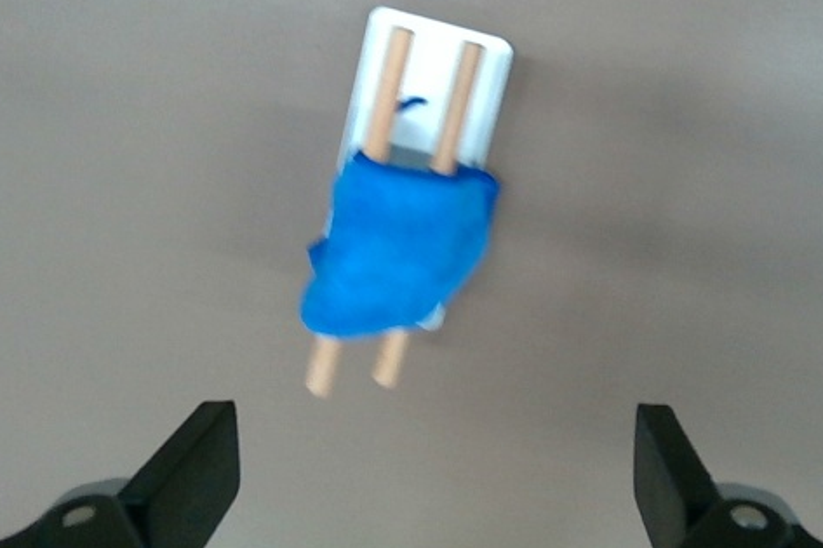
Prompt: How far would my fingertips travel in a straight line to get to the rods located at 461,105? Not visible? Then just say null.
Response: It measures 27.1 cm.

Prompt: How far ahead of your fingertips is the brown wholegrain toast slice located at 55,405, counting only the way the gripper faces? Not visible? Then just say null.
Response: null

